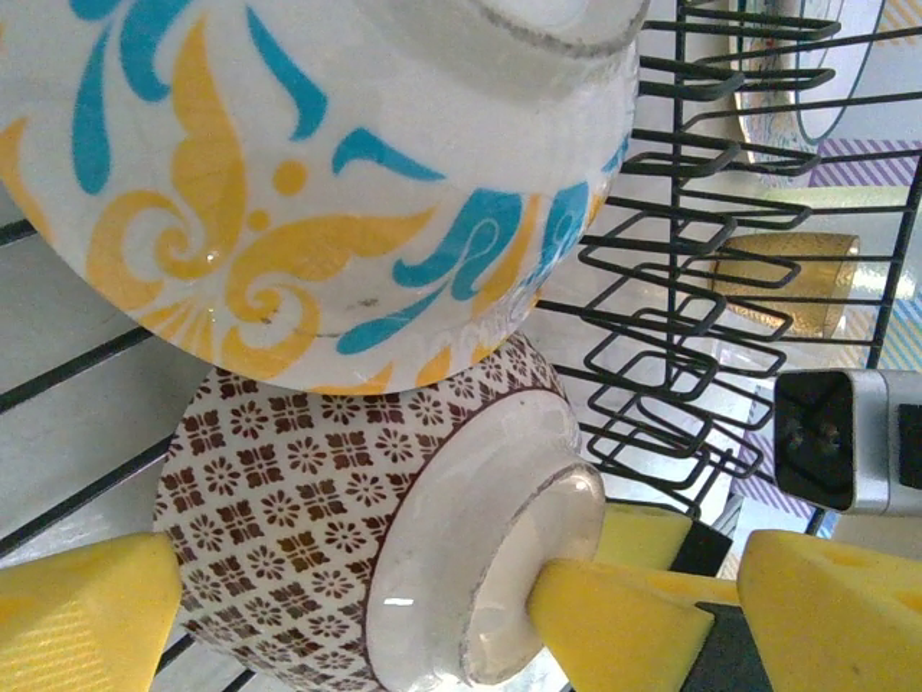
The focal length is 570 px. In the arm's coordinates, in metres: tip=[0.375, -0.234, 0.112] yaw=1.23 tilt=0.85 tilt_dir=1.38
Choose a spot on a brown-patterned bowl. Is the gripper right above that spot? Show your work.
Brown-patterned bowl: at (290, 492)
Going straight down, the gripper lands at: (395, 525)
Error right in the image ≈ -0.010 m
Error up in the image ≈ 0.005 m
Image right, in the arm's axes = (cos(yaw), sin(yaw)) = (cos(1.23), sin(1.23)) = (0.334, 0.942)
Image up, in the arm's axes = (-sin(yaw), cos(yaw)) = (-0.942, 0.334)
Move = error right × image right + error up × image up = -0.010 × (0.334, 0.942) + 0.005 × (-0.942, 0.334) = (-0.008, -0.008) m
Goal = tip + move = (0.375, -0.234) + (-0.008, -0.008) = (0.367, -0.242) m
Distance to move = √((-0.008)² + (-0.008)²) = 0.011 m
Lined up (within 0.02 m)? 0.011 < 0.02, so yes
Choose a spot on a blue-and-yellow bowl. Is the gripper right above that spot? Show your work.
Blue-and-yellow bowl: at (290, 173)
Going straight down, the gripper lands at: (395, 525)
Error right in the image ≈ -0.018 m
Error up in the image ≈ 0.062 m
Image right, in the arm's axes = (cos(yaw), sin(yaw)) = (cos(1.23), sin(1.23)) = (0.334, 0.942)
Image up, in the arm's axes = (-sin(yaw), cos(yaw)) = (-0.942, 0.334)
Move = error right × image right + error up × image up = -0.018 × (0.334, 0.942) + 0.062 × (-0.942, 0.334) = (-0.064, 0.004) m
Goal = tip + move = (0.375, -0.234) + (-0.064, 0.004) = (0.311, -0.230) m
Distance to move = √((-0.064)² + 0.004²) = 0.064 m
Lined up (within 0.02 m)? 0.064 ≥ 0.02, so no
